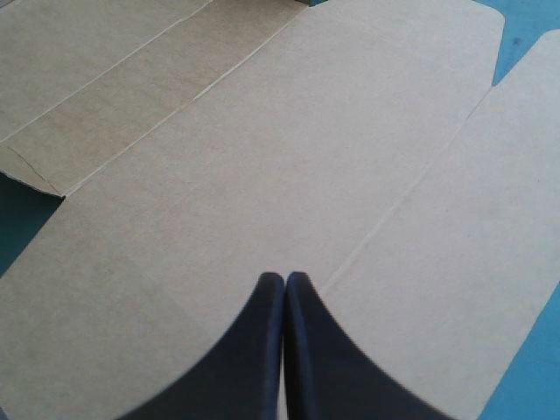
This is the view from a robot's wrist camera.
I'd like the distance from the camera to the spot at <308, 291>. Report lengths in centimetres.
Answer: 10.5 cm
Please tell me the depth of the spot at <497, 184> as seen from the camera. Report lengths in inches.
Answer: 11.6 in
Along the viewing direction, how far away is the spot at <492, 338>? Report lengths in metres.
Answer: 0.240 m
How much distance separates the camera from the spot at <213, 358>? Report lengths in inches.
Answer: 3.0 in
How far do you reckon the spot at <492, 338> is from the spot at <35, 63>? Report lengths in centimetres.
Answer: 42.7 cm
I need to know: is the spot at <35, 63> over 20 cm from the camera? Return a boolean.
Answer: true
